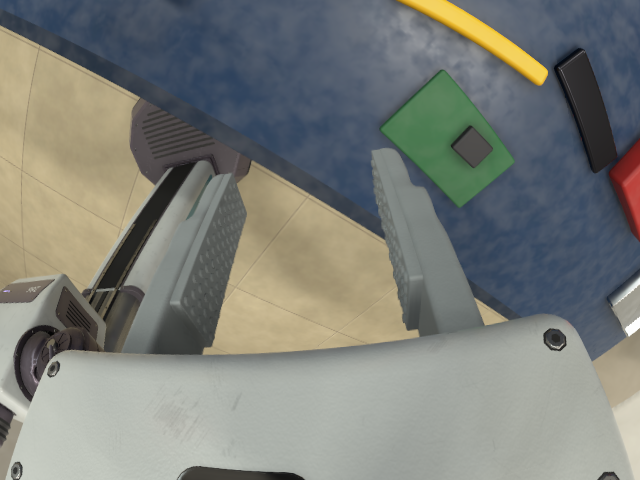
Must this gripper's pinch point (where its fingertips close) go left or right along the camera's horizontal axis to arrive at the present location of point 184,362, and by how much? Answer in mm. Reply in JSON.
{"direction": "left", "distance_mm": 17}

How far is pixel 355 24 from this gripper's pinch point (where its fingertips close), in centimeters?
36.9

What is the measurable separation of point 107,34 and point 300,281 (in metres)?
1.700

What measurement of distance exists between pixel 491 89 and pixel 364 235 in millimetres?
1313

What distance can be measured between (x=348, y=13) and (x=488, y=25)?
0.210 meters

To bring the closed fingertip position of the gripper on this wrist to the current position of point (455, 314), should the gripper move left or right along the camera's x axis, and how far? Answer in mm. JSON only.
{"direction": "right", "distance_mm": 34}

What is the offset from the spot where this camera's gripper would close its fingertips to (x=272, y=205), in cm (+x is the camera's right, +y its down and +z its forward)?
(-22.8, -14.1, 147.1)

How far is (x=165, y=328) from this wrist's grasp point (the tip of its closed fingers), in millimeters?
91

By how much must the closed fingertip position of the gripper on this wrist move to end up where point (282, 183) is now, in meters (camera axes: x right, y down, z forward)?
(-0.170, -0.237, 1.392)

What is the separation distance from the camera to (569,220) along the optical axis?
0.597 metres

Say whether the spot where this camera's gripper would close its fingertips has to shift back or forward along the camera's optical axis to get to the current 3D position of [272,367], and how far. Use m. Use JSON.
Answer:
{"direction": "back", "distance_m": 0.096}

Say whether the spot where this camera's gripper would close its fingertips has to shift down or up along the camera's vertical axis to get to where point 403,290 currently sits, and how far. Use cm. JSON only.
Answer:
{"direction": "down", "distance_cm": 4.2}

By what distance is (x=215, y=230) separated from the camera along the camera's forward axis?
4.29 inches

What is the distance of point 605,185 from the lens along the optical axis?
0.533 meters

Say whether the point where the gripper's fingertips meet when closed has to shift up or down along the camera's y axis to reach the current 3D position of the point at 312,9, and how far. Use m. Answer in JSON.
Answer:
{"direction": "up", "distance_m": 0.286}

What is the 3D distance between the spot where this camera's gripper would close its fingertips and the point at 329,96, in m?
0.367

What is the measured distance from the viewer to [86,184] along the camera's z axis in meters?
1.507

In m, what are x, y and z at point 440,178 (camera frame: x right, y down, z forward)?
(0.205, -0.105, 0.531)

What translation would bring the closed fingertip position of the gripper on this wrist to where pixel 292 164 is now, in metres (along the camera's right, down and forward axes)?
(-0.039, -0.095, 0.391)

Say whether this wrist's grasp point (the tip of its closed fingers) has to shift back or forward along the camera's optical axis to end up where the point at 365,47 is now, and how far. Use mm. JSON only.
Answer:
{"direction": "forward", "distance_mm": 268}
